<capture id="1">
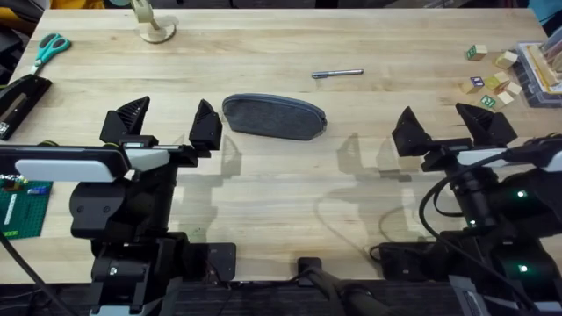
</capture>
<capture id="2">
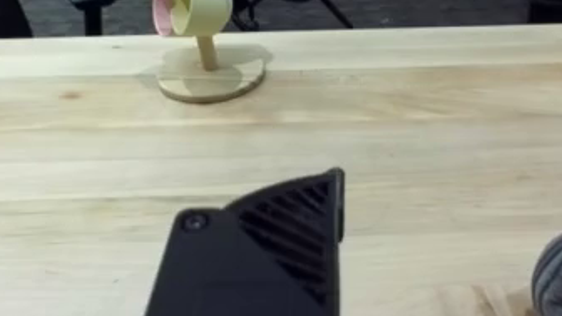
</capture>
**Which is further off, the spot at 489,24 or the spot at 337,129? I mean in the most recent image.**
Given the spot at 489,24 and the spot at 337,129, the farther one from the lens is the spot at 489,24.

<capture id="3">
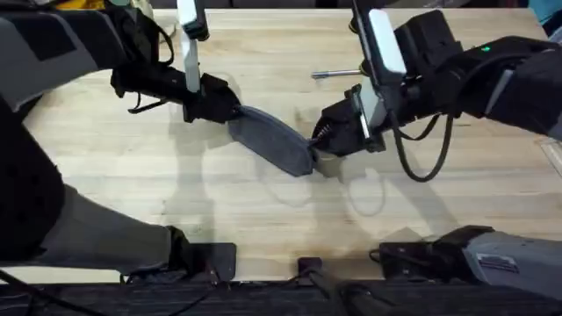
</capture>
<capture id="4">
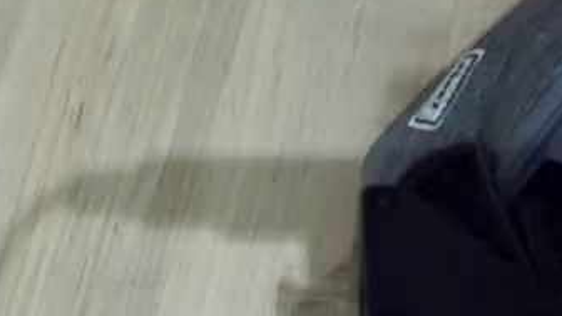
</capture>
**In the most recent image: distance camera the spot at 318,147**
Measured from the camera, the spot at 318,147 is 26.7 centimetres away.

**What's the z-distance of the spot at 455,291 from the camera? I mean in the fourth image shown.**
The spot at 455,291 is at a depth of 12.6 centimetres.

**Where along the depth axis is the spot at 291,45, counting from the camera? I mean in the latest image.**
The range from the camera to the spot at 291,45 is 27.2 centimetres.

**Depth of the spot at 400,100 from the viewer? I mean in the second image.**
Along the camera's viewing axis, the spot at 400,100 is 50.2 centimetres out.

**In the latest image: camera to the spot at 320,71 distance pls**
Along the camera's viewing axis, the spot at 320,71 is 27.1 centimetres out.

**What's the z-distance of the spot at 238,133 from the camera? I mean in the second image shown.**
The range from the camera to the spot at 238,133 is 49.2 centimetres.

